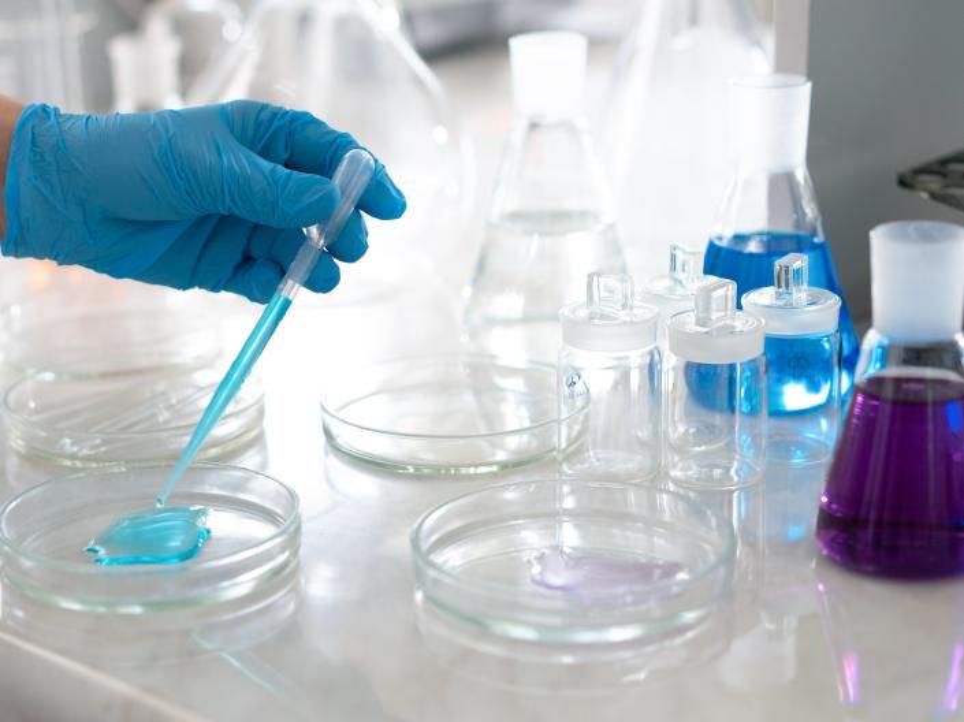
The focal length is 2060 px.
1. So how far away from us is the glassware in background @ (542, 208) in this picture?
approximately 87.8 cm
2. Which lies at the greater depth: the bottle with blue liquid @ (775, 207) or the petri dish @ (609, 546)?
the bottle with blue liquid
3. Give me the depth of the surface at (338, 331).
approximately 90.5 cm
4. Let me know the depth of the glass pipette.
approximately 71.7 cm
